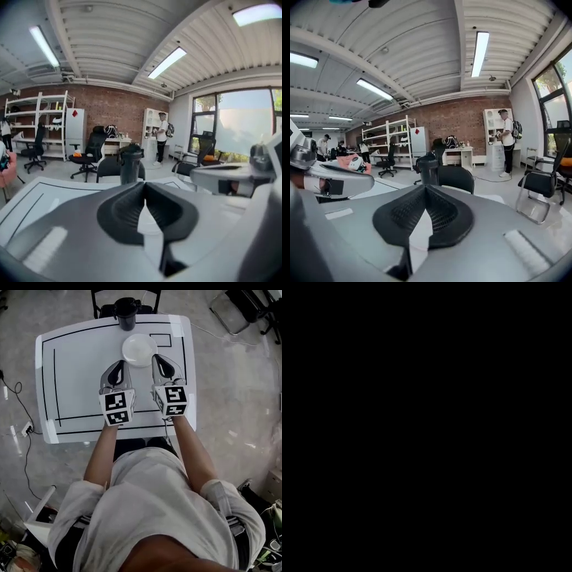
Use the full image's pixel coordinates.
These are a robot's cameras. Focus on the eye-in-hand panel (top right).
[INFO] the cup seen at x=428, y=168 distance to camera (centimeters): 28
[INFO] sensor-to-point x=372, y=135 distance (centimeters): 376
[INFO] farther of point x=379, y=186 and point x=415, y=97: point x=415, y=97
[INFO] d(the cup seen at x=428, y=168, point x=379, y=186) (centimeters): 39
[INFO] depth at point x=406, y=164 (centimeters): 314
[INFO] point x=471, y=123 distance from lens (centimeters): 284
